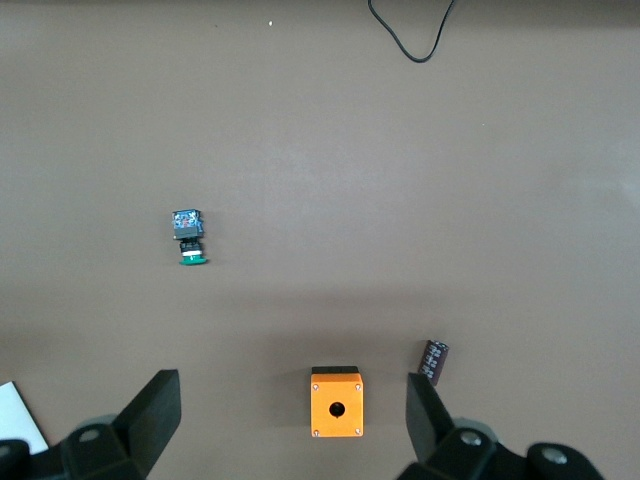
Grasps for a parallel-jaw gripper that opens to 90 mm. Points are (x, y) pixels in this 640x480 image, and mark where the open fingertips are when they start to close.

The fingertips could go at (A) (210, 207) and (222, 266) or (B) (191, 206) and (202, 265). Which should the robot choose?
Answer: B

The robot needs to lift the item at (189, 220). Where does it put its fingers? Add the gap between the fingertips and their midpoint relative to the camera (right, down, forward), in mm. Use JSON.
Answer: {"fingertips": [[173, 247], [214, 223]], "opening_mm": 70, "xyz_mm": [-191, -9, 575]}

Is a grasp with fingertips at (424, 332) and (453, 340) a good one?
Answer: No

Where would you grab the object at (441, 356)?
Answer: [[419, 335], [448, 374]]

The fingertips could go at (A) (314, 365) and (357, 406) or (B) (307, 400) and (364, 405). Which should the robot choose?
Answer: B

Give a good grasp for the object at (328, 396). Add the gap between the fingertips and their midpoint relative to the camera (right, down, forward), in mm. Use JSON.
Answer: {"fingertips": [[305, 399], [366, 398]], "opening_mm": 90, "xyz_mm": [20, 230, 562]}

